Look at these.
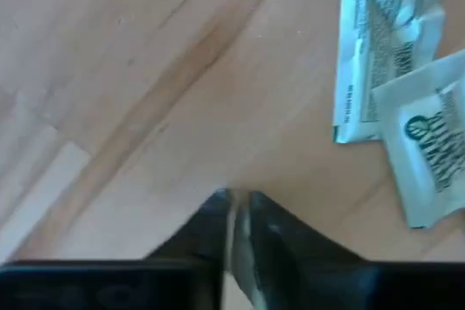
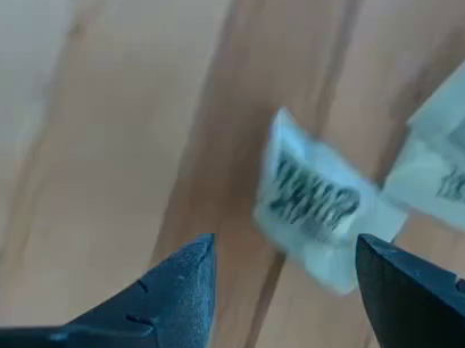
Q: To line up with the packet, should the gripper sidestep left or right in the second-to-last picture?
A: Right.
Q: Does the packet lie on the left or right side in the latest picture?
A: Right.
